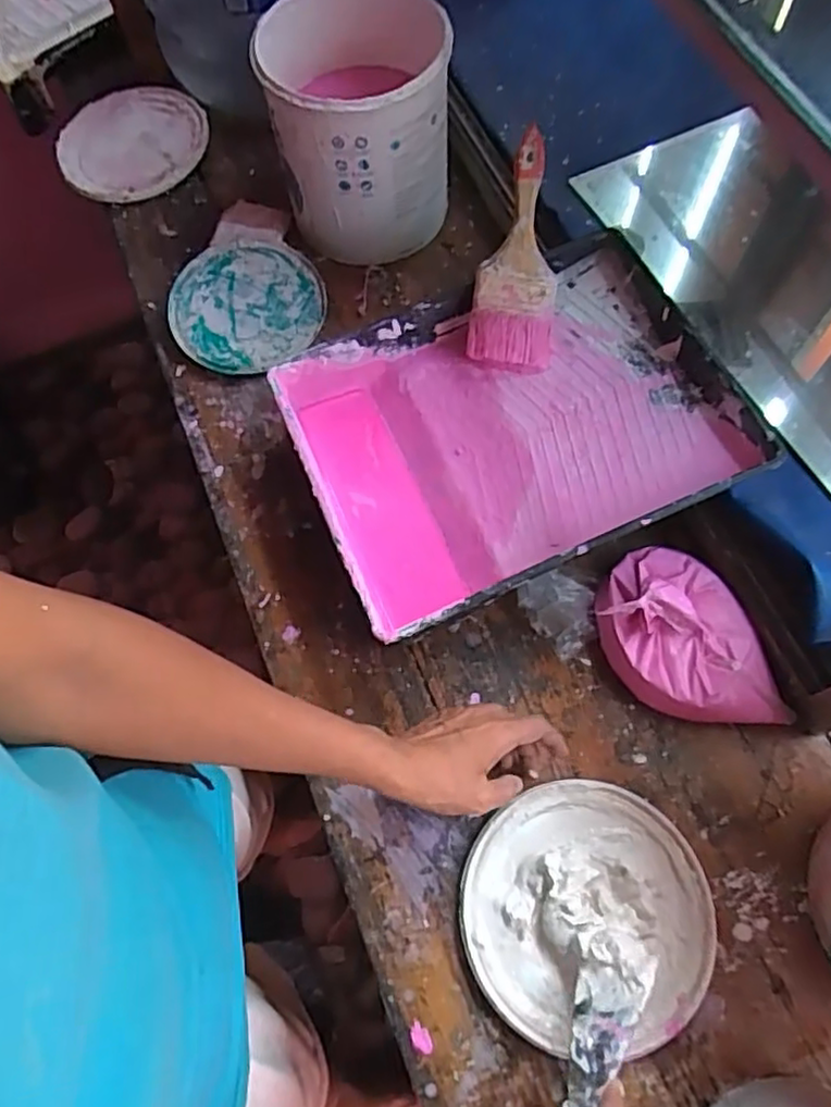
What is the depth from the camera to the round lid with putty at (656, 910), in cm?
50.9
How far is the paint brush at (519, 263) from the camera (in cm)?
63.0
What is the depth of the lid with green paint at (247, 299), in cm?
74.1
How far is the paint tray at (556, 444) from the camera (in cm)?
63.1
